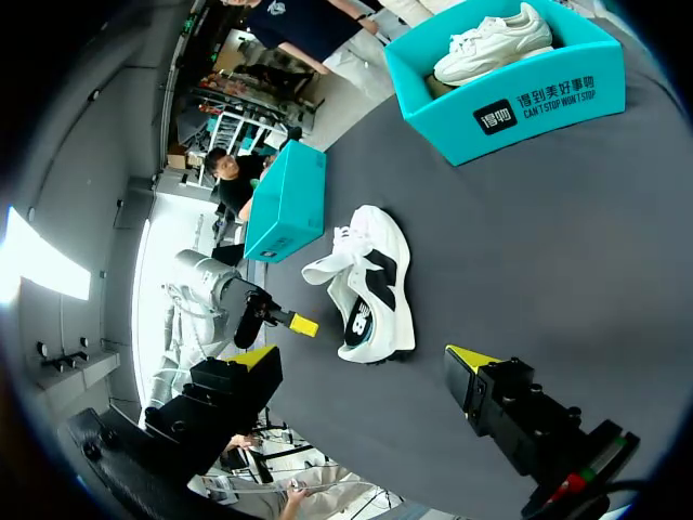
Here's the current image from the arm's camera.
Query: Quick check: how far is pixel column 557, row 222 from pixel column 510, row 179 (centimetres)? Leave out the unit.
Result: 9.7
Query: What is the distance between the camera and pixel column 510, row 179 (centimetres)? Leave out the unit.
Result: 26.8
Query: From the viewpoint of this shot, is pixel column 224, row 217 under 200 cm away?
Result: no
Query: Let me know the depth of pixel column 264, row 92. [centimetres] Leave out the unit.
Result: 246.5
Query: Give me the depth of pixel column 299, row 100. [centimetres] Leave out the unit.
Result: 291.7
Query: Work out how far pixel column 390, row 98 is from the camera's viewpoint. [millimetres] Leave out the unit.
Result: 497
